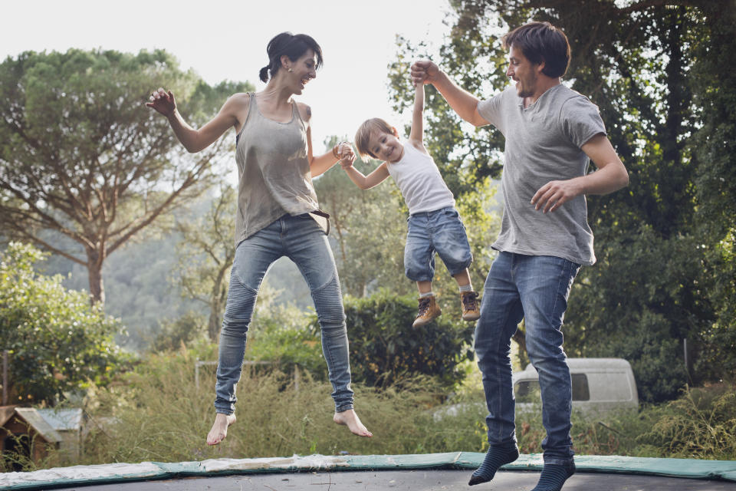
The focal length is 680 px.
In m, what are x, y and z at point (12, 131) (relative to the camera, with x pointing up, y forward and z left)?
(2.53, 15.19, 7.91)

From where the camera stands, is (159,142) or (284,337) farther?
(159,142)

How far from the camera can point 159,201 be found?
17922mm

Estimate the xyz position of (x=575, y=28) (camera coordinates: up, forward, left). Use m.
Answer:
(2.95, 9.27, -2.82)

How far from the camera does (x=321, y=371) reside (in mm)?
7996

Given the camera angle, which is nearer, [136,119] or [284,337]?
[284,337]

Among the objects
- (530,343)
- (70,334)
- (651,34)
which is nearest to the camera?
(530,343)

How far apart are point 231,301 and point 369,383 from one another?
5.16 m

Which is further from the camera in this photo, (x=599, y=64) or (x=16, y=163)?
(x=16, y=163)

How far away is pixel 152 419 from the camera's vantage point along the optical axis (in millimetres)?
5113

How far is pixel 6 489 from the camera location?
9.47 feet

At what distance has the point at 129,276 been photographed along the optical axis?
124 feet

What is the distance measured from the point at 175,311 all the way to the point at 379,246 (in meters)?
18.8

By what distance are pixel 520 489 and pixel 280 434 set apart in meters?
2.50

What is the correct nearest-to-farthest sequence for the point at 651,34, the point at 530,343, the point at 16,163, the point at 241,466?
the point at 530,343 → the point at 241,466 → the point at 651,34 → the point at 16,163

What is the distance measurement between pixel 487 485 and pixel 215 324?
18.2 meters

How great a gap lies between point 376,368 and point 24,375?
4160 mm

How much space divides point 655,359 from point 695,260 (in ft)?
4.61

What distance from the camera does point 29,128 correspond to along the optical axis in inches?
602

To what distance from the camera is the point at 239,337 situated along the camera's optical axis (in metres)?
2.64

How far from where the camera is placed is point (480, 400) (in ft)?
19.9

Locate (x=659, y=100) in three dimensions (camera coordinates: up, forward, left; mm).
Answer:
(2276, 10742, -4593)

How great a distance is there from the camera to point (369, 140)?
3016mm
